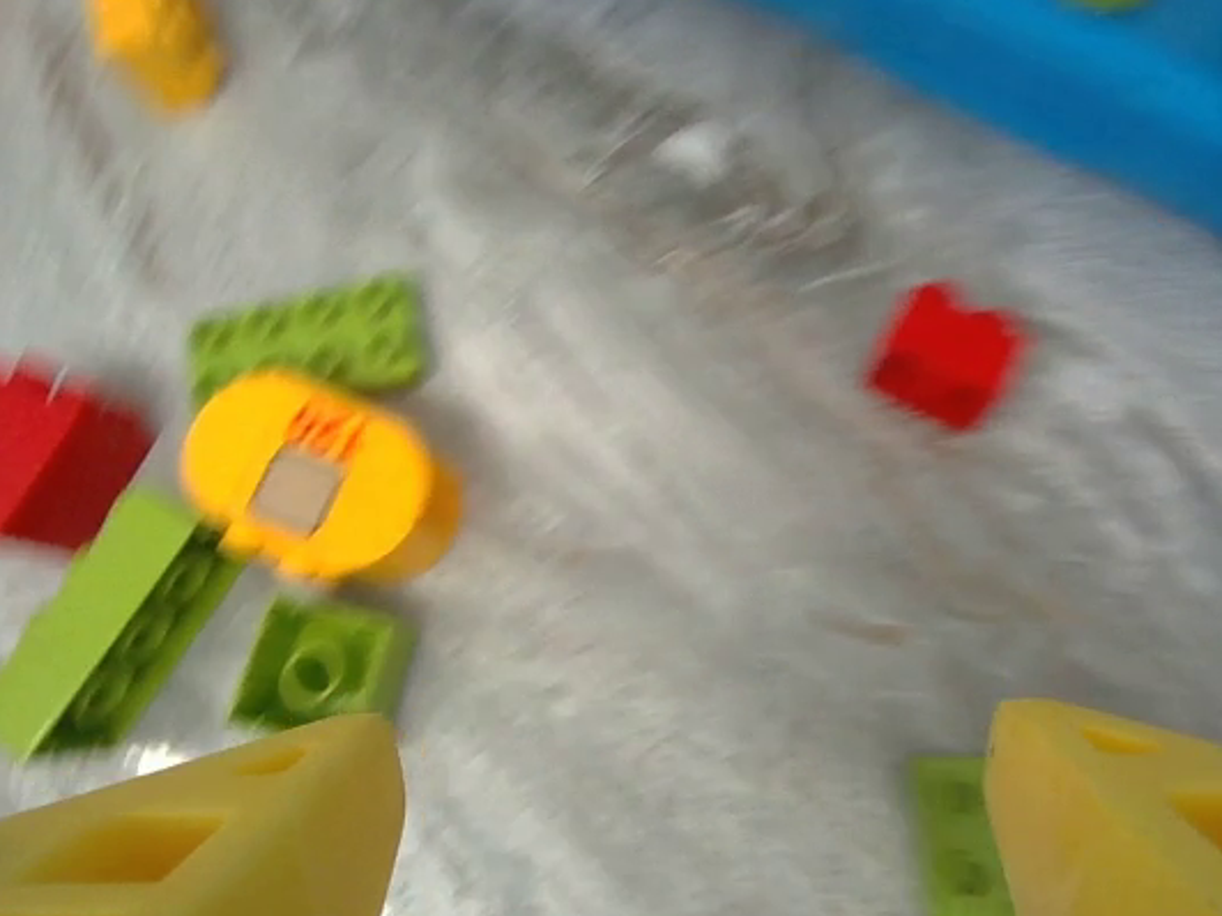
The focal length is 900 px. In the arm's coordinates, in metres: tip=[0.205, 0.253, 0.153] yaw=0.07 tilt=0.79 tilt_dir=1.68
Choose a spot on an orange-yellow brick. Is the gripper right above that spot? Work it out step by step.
Orange-yellow brick: at (143, 3)
Where the gripper would land: (717, 739)
Offset right in the picture ~ -0.160 m
Offset up in the picture ~ 0.204 m
Picture right, in the arm's axes = (cos(yaw), sin(yaw)) = (cos(0.07), sin(0.07)) = (0.998, 0.070)
Picture up, in the arm's axes = (-sin(yaw), cos(yaw)) = (-0.070, 0.998)
Move = offset right * picture right + offset up * picture up = -0.160 * (0.998, 0.070) + 0.204 * (-0.070, 0.998) = (-0.174, 0.192) m
Goal = tip + move = (0.205, 0.253) + (-0.174, 0.192) = (0.031, 0.445) m
Distance to move = sqrt((-0.174)**2 + 0.192**2) = 0.259 m
Lined up (within 0.02 m)? 0.259 >= 0.02, so no
